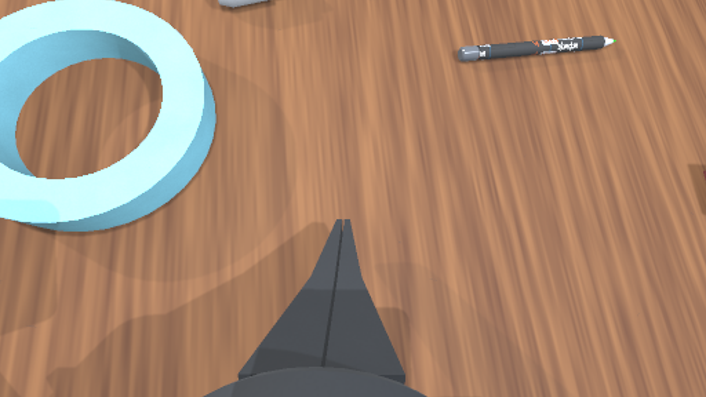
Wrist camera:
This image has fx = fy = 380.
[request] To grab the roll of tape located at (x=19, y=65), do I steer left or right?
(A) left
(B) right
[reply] (A)
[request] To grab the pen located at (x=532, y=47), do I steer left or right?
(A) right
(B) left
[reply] (A)
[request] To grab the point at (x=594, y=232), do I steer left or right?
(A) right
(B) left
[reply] (A)
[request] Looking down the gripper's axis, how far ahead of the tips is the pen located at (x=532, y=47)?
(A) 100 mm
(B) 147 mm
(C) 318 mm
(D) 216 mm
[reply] (A)
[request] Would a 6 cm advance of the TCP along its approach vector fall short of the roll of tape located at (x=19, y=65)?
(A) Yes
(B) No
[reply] (B)
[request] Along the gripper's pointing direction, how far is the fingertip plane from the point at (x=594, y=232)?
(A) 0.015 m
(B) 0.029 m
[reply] (B)
